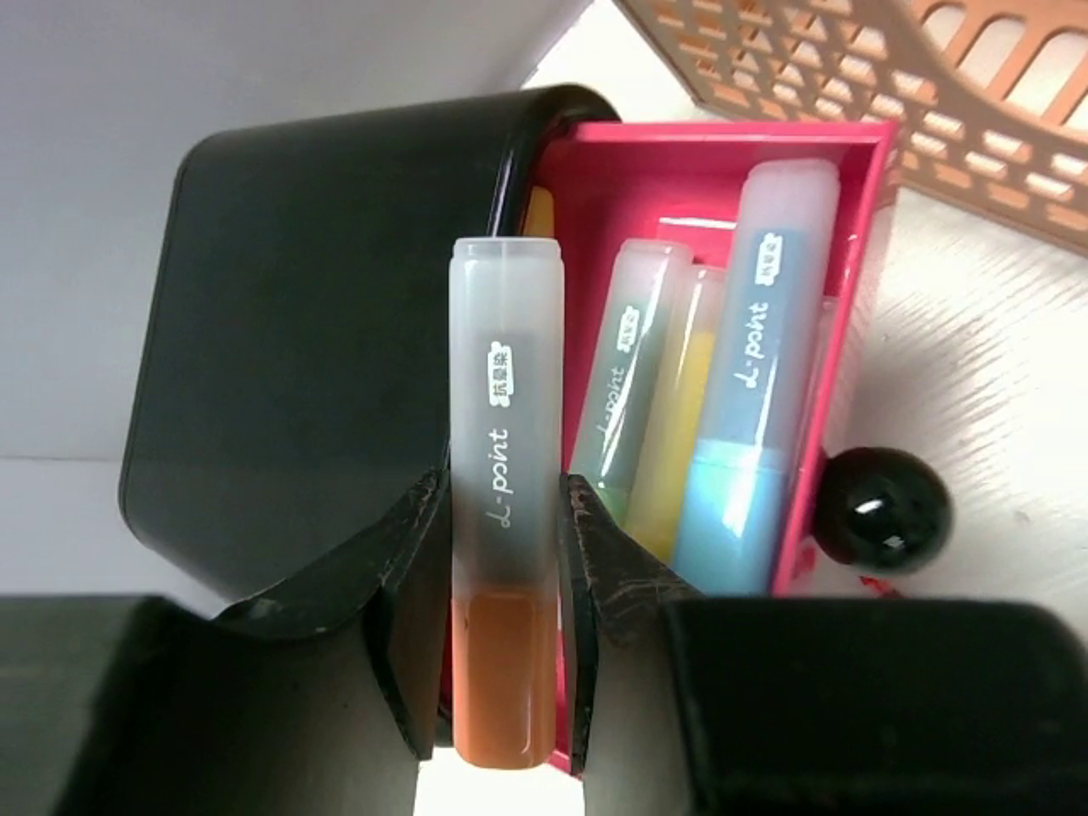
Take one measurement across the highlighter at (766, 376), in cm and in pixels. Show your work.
Actual size ≈ 2.3 cm
Edge pixels: (712, 366), (809, 385)
Size in the image = √((809 - 712)² + (385 - 366)²) = 99 px
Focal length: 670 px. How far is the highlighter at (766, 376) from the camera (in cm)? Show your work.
Distance = focal length · actual size / size in the image = 670 · 2.3 / 99 = 15.6 cm
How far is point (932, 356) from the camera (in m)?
0.27
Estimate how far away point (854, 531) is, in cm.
14.6
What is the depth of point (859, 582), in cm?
27.5
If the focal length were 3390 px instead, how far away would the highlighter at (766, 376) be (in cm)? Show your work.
Distance = focal length · actual size / size in the image = 3390 · 2.3 / 99 = 78.8 cm
